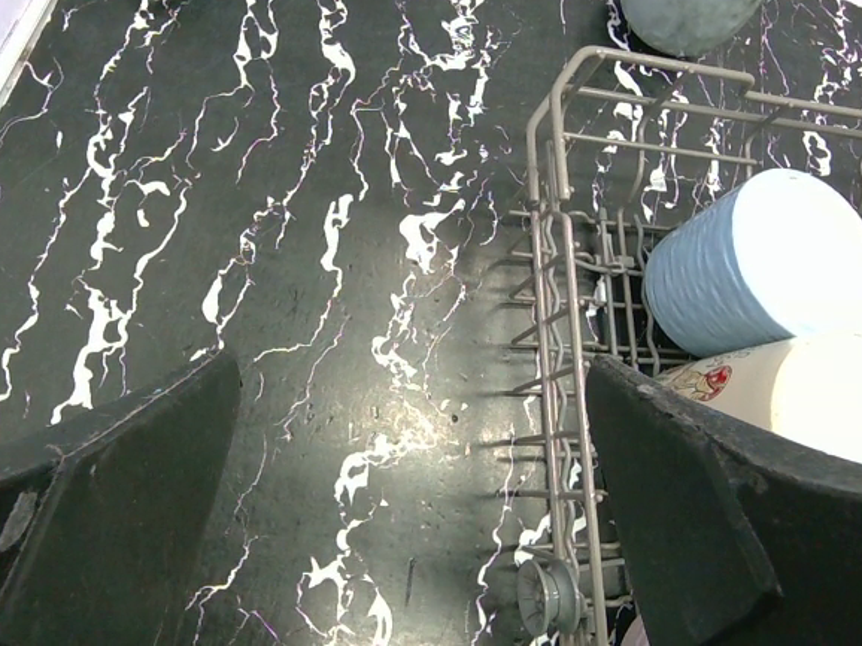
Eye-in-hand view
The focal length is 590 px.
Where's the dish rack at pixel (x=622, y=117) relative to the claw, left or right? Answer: right
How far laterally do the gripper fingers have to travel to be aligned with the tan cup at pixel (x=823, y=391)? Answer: 0.178 m right
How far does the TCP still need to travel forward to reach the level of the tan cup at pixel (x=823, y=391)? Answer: ~0.048 m
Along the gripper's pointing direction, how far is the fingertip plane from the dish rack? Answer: ~0.300 m
